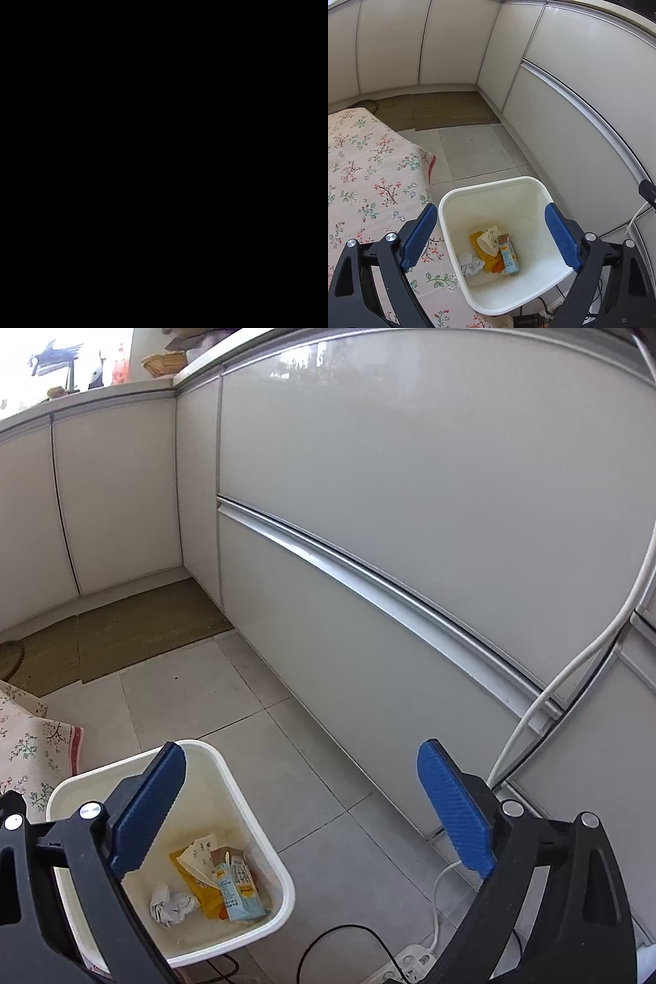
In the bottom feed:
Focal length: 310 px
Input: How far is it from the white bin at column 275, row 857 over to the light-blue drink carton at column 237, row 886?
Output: 20.7 cm
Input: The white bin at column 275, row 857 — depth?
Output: 23.3 cm
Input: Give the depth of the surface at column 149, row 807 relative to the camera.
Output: 7.1 cm
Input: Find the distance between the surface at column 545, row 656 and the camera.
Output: 21.7 cm
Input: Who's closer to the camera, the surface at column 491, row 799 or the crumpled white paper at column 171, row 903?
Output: the surface at column 491, row 799
